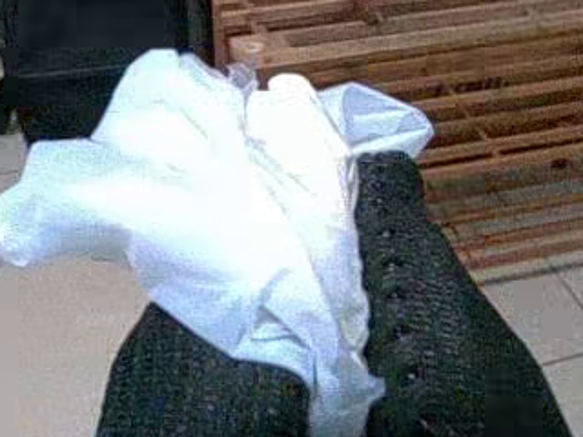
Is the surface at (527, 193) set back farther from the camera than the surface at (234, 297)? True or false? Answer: true
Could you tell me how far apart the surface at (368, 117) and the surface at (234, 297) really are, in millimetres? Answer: 29 mm
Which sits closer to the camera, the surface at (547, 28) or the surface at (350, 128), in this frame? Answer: the surface at (350, 128)
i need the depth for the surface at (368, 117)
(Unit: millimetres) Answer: 84 mm
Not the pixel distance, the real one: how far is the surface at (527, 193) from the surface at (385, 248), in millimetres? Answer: 1112 mm
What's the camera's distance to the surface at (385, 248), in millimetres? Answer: 72 mm
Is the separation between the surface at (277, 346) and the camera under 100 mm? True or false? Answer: true
